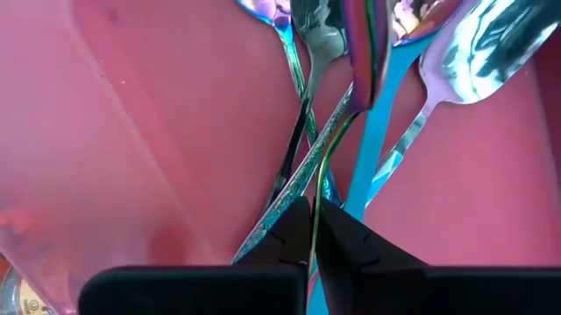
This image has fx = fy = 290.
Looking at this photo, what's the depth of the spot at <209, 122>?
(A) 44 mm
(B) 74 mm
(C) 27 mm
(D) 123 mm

(D)

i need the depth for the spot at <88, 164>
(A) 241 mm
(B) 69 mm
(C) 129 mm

(C)

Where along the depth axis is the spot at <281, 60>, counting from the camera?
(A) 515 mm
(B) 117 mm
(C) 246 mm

(B)

